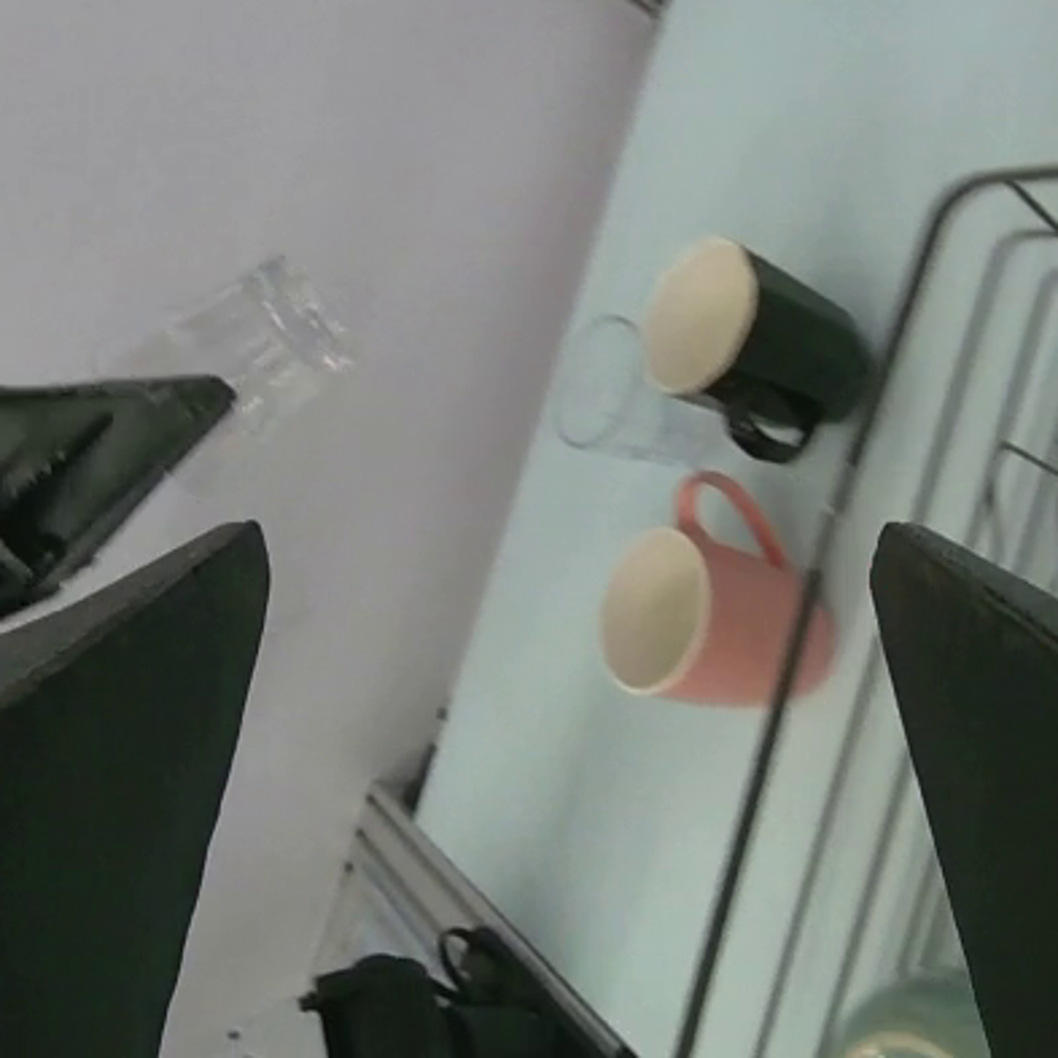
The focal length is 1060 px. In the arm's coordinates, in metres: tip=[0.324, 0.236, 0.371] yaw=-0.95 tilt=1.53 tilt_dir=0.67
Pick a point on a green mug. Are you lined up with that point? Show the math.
Green mug: at (919, 1021)
Going straight down, the gripper lands: right of the picture
Error right in the picture ≈ -0.139 m
Error up in the picture ≈ -0.036 m
Picture right, in the arm's axes = (cos(yaw), sin(yaw)) = (cos(-0.95), sin(-0.95)) = (0.582, -0.813)
Picture up, in the arm's axes = (-sin(yaw), cos(yaw)) = (0.813, 0.582)
Move = error right × picture right + error up × picture up = -0.139 × (0.582, -0.813) + (-0.036) × (0.813, 0.582) = (-0.110, 0.092) m
New position = tip + move = (0.324, 0.236) + (-0.110, 0.092) = (0.214, 0.328) m
Length of the move = √((-0.110)² + 0.092²) = 0.143 m
Lined up (within 0.02 m)? 0.143 ≥ 0.02, so no
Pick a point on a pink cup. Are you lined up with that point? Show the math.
Pink cup: at (712, 623)
Going straight down, the gripper lands: right of the picture
Error right in the picture ≈ -0.214 m
Error up in the picture ≈ 0.131 m
Picture right, in the arm's axes = (cos(yaw), sin(yaw)) = (cos(-0.95), sin(-0.95)) = (0.582, -0.813)
Picture up, in the arm's axes = (-sin(yaw), cos(yaw)) = (0.813, 0.582)
Move = error right × picture right + error up × picture up = -0.214 × (0.582, -0.813) + 0.131 × (0.813, 0.582) = (-0.018, 0.250) m
New position = tip + move = (0.324, 0.236) + (-0.018, 0.250) = (0.306, 0.486) m
Length of the move = √((-0.018)² + 0.250²) = 0.251 m
Lined up (within 0.02 m)? 0.251 ≥ 0.02, so no
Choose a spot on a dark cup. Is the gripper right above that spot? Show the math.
Dark cup: at (760, 345)
Going straight down, the gripper lands: right of the picture
Error right in the picture ≈ -0.156 m
Error up in the picture ≈ 0.251 m
Picture right, in the arm's axes = (cos(yaw), sin(yaw)) = (cos(-0.95), sin(-0.95)) = (0.582, -0.813)
Picture up, in the arm's axes = (-sin(yaw), cos(yaw)) = (0.813, 0.582)
Move = error right × picture right + error up × picture up = -0.156 × (0.582, -0.813) + 0.251 × (0.813, 0.582) = (0.113, 0.273) m
New position = tip + move = (0.324, 0.236) + (0.113, 0.273) = (0.437, 0.509) m
Length of the move = √(0.113² + 0.273²) = 0.295 m
Lined up (within 0.02 m)? 0.295 ≥ 0.02, so no
